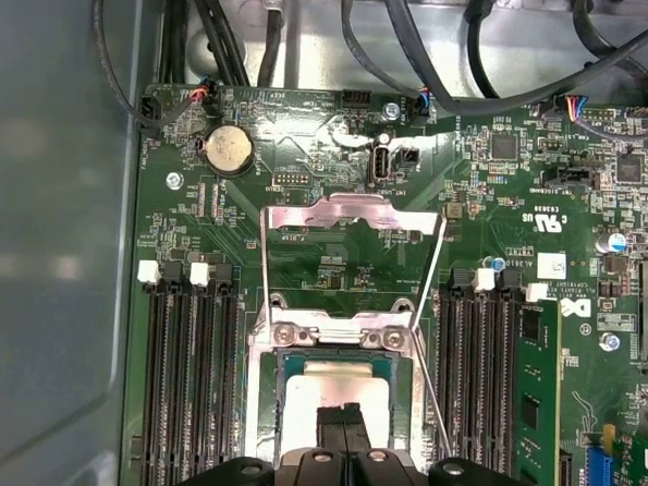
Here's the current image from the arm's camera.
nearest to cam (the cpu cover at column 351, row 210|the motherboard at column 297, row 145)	the cpu cover
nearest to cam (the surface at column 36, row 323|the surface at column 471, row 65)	the surface at column 36, row 323
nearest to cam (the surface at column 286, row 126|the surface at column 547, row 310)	the surface at column 547, row 310
